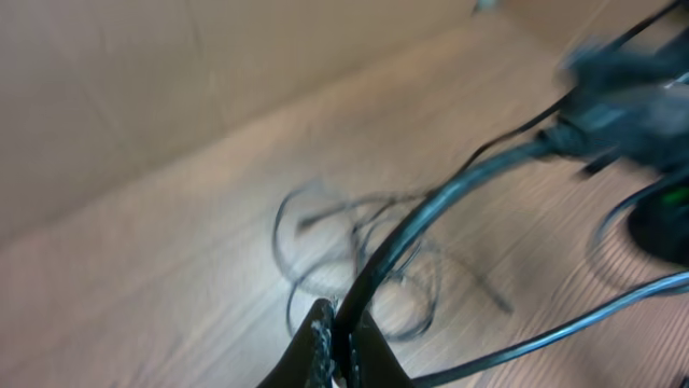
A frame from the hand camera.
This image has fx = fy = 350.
closest to lens, the point at [52, 129] or the point at [249, 55] = The point at [52, 129]
farther from camera (the point at [101, 247] vs the point at [475, 231]) = The point at [475, 231]
the point at [109, 260] camera range = 0.491 meters
point-to-point distance the point at [514, 293]–the point at [475, 231] = 0.113 meters
the point at [668, 316] z-depth = 0.563 meters
the point at [668, 316] to the point at [101, 247] straight line = 0.884 meters
sensor-to-point at [514, 293] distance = 0.547 meters
